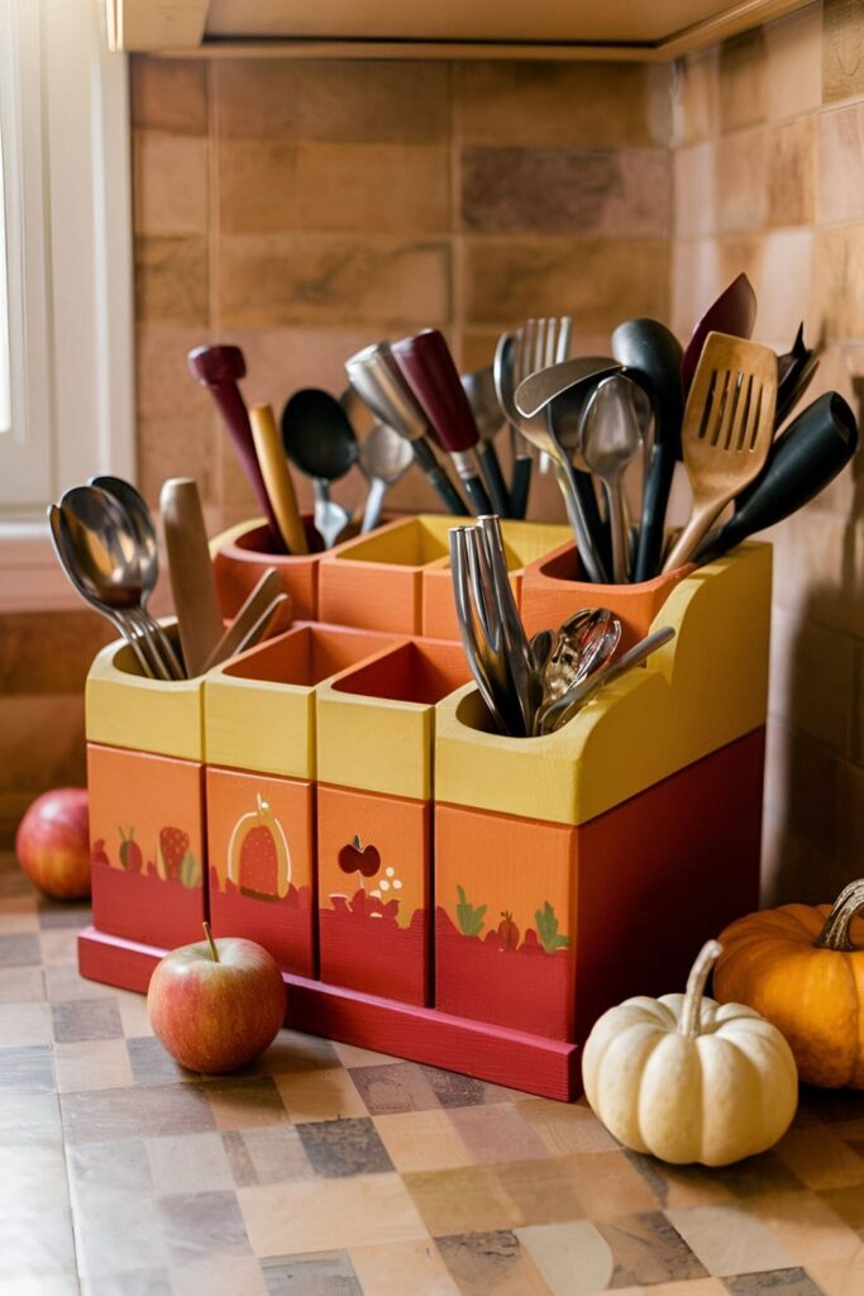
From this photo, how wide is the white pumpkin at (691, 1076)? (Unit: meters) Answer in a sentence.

The white pumpkin at (691, 1076) has a width of 0.11 m.

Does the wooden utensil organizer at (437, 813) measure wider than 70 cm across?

no

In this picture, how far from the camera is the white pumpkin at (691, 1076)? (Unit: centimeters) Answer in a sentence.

From the viewpoint of this photo, the white pumpkin at (691, 1076) is 124 cm away.

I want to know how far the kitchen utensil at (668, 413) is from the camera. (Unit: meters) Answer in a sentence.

The camera sees the kitchen utensil at (668, 413) at a depth of 1.43 m.

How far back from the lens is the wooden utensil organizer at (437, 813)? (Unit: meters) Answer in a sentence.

The camera is separated from the wooden utensil organizer at (437, 813) by 1.33 m.

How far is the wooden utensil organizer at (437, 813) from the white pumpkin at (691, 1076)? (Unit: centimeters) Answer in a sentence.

The distance of the wooden utensil organizer at (437, 813) from the white pumpkin at (691, 1076) is about 20 cm.

